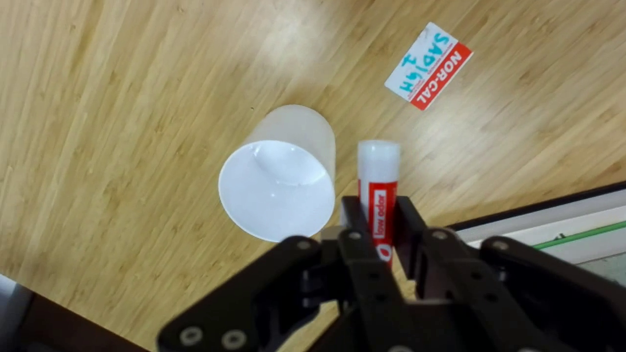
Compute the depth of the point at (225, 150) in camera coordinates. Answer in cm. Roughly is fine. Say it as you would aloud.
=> thirty-one centimetres
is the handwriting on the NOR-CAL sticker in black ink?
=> No, it's blue-green
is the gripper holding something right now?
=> Yes, there's a marker between its fingers.
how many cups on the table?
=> Just one
